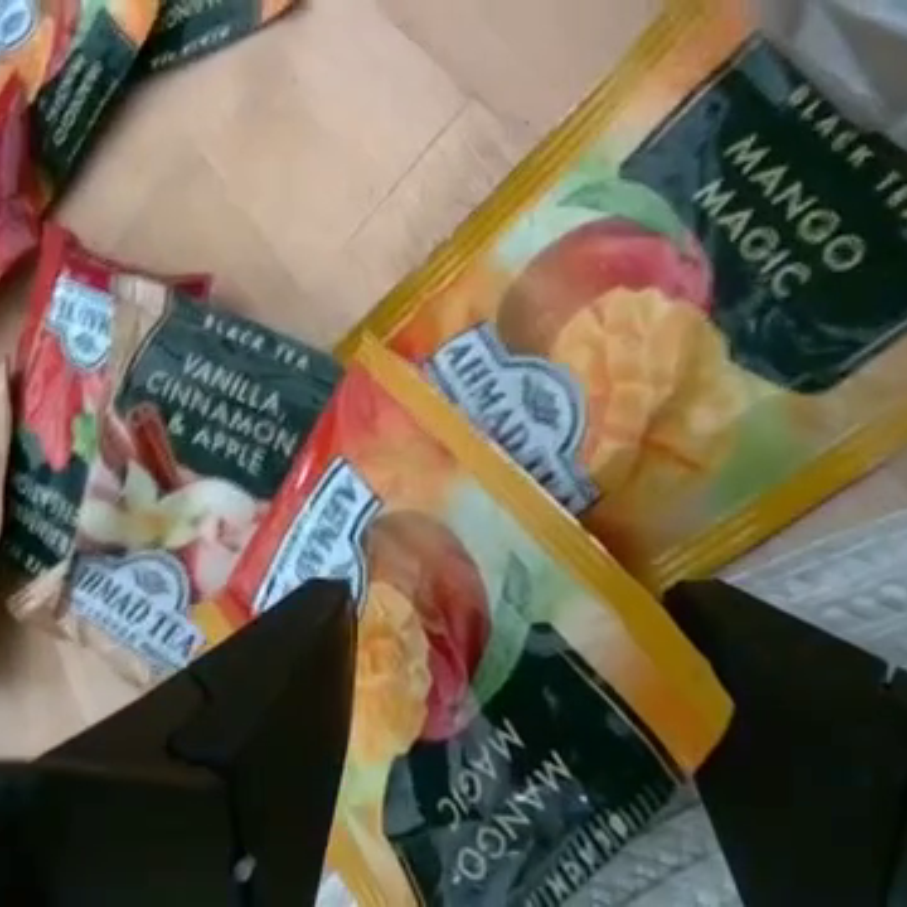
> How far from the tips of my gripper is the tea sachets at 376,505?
Roughly 2.4 cm.
